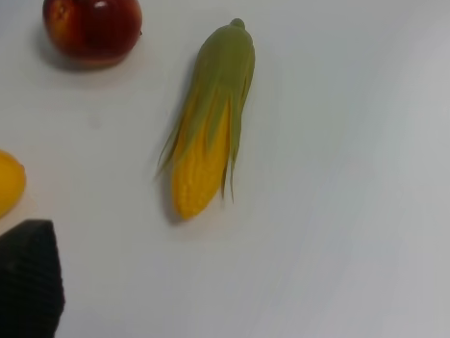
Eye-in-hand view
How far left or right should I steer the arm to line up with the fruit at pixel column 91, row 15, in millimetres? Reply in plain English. The horizontal offset in the image from the tool tip to the fruit at pixel column 91, row 15 is 155 millimetres left.
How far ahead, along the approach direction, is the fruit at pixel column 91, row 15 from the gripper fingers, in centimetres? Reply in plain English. The fruit at pixel column 91, row 15 lies ahead of the gripper tips, along the gripper axis, by 35.8 centimetres.
